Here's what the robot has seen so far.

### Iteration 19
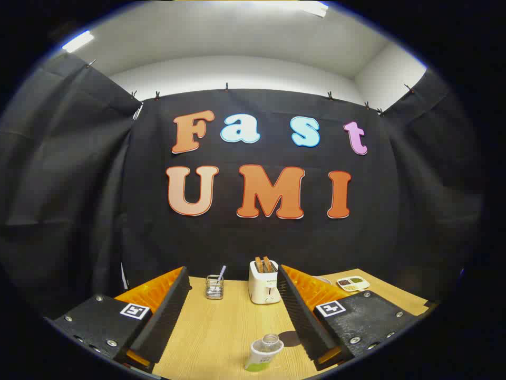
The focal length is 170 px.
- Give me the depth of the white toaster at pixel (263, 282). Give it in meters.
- Looks like 0.511 m.

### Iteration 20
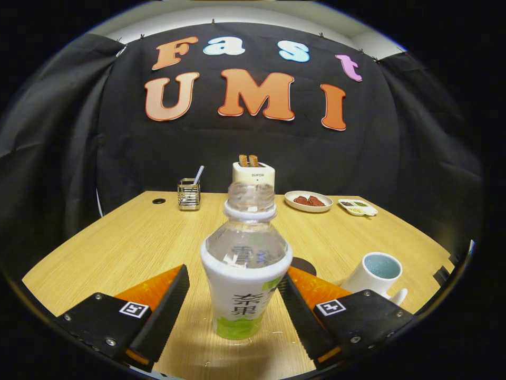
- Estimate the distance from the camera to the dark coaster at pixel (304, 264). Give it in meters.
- The camera is 0.289 m from the dark coaster at pixel (304, 264).

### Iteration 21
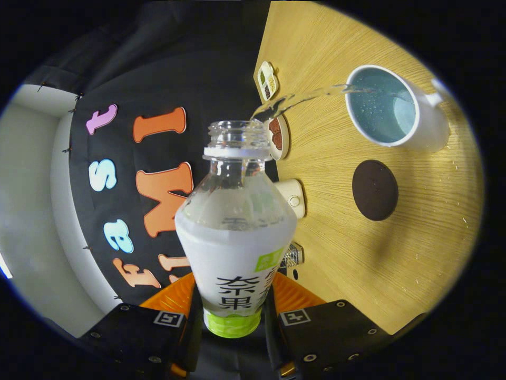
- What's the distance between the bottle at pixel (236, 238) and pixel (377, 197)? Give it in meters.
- About 0.236 m apart.
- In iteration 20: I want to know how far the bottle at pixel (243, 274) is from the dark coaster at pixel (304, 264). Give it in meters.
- Around 0.254 m.
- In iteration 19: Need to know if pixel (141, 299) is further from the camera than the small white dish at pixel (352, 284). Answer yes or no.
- no
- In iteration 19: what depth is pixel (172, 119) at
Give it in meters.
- 0.926 m.
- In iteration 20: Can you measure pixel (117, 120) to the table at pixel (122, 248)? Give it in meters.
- It's about 0.755 m.
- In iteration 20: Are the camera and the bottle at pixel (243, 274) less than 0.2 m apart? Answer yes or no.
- yes
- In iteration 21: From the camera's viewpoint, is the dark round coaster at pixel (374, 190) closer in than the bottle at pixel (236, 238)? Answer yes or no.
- no
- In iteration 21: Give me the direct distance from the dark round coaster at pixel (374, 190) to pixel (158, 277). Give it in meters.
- Straight line: 1.047 m.
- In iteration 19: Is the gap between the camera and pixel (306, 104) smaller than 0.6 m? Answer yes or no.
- no
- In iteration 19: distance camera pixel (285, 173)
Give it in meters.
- 0.886 m, roughly.
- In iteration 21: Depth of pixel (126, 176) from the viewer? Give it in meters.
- That's 0.692 m.
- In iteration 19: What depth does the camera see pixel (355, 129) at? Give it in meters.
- The depth is 1.022 m.
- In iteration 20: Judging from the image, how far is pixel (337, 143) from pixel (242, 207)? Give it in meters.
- About 0.843 m.
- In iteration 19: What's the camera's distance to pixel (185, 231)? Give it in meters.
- About 0.803 m from the camera.
